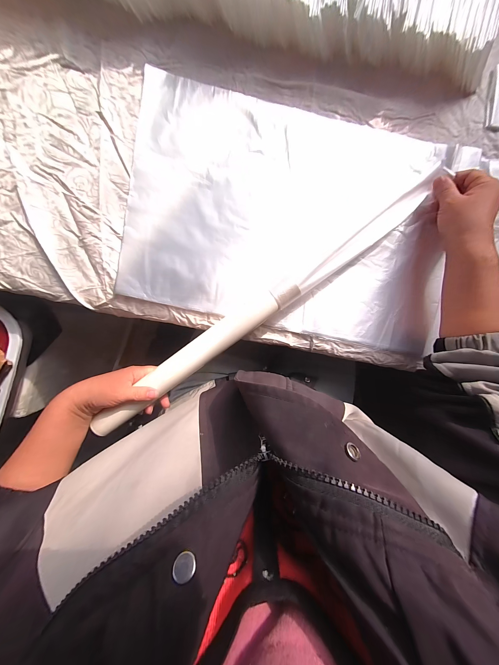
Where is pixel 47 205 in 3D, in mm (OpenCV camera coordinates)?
(-284, -178, 308)

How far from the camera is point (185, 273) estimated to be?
1.072ft

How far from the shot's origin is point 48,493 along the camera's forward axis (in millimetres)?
202

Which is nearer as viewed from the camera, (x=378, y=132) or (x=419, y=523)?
(x=419, y=523)

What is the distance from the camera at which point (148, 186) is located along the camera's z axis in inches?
12.26

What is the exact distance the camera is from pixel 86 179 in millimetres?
305

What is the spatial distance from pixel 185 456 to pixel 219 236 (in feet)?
0.933

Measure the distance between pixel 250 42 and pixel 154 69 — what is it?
13.9cm

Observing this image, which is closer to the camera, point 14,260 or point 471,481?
point 471,481

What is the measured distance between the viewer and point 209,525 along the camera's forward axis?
117 millimetres

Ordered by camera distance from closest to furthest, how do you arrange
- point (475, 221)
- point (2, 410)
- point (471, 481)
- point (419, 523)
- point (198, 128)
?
point (419, 523)
point (471, 481)
point (475, 221)
point (198, 128)
point (2, 410)

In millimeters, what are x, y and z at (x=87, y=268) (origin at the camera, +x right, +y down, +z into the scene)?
(-238, -93, 323)

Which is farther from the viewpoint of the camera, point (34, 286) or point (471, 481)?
point (34, 286)

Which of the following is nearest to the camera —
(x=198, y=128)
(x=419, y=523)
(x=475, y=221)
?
(x=419, y=523)

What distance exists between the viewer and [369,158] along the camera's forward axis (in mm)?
321

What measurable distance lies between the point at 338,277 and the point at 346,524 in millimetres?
306

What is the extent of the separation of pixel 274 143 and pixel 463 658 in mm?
458

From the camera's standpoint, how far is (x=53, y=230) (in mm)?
311

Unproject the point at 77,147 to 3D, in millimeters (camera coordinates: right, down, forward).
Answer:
(-237, -254, 303)

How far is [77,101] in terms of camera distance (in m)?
0.299

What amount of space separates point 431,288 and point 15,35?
26.41 inches

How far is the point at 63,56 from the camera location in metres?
0.292

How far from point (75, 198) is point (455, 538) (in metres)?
0.527
